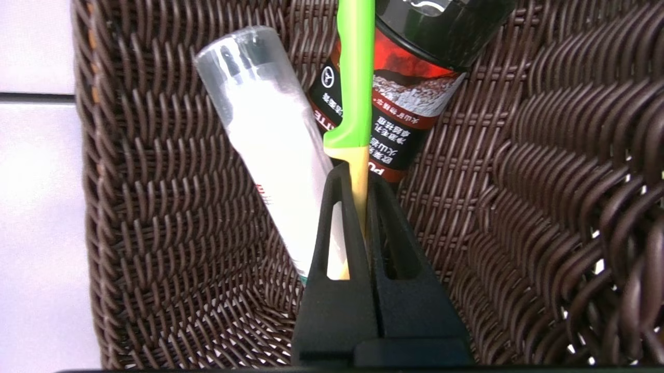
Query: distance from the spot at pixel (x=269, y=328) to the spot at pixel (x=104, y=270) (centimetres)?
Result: ~12.1 cm
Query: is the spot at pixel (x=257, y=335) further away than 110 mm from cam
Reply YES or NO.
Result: YES
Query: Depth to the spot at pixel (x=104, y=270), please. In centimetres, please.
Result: ~16.7 cm
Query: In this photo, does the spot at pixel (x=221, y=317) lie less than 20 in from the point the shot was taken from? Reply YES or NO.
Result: YES
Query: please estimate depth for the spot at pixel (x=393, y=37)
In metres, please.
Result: ~0.132 m
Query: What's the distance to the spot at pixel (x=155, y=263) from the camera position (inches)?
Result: ~7.5 in
